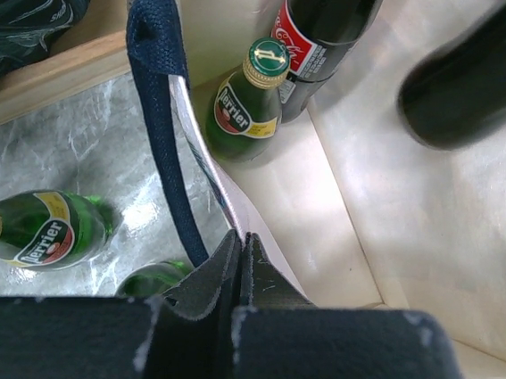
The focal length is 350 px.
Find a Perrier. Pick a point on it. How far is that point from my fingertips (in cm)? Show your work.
Where the fingertips would meet: pixel (245, 240), depth ≈ 14.9 cm
Perrier: pixel (39, 229), depth ≈ 22.4 cm
Forward = object depth - fingertip depth = 22.4 - 14.9 = 7.5 cm
Right of the fingertips ≈ -13.6 cm
Down from the fingertips ≈ 0.3 cm
Total distance = sqrt(forward^2 + right^2 + down^2) = sqrt(7.5^2 + (-13.6)^2 + 0.3^2) = 15.5 cm
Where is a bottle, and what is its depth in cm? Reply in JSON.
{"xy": [323, 18], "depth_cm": 21.6}
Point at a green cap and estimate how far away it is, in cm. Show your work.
Position in the image: (267, 61)
Opposite edges: (257, 85), (277, 40)
Size in pixels = sqrt((277 - 257)^2 + (85 - 40)^2) = 49 px
Actual size ≈ 2.9 cm
Depth = focal length * actual size / size in pixels = 350 * 2.9 / 49 = 20.7 cm
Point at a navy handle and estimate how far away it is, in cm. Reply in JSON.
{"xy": [154, 40], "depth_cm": 12.9}
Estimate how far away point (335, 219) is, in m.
0.398
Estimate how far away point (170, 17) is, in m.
0.127
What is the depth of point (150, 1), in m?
0.125
